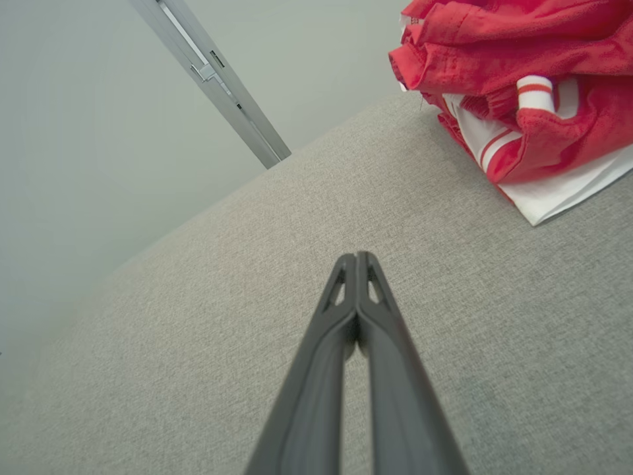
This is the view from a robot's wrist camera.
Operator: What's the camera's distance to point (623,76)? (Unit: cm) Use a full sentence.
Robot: In camera coordinates, point (623,76) has a depth of 14.3 centimetres.
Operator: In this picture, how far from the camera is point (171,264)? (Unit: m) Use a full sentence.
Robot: The distance from the camera to point (171,264) is 0.387 metres.
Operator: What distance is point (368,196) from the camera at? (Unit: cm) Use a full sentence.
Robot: Looking through the camera, point (368,196) is about 26.1 centimetres away.
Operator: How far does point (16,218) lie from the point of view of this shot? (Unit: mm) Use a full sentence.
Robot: From where the picture was taken, point (16,218) is about 724 millimetres away.
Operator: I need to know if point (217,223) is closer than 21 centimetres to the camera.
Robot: No.
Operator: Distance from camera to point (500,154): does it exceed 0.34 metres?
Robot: No.
